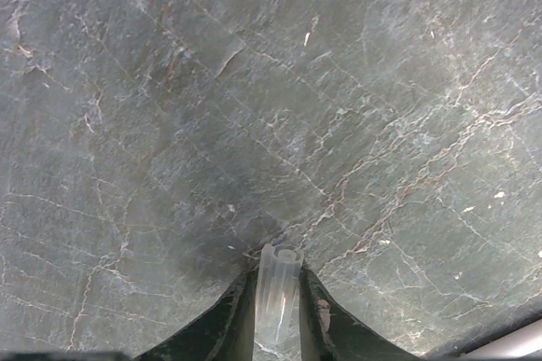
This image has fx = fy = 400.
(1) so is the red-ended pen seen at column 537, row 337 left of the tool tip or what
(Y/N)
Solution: N
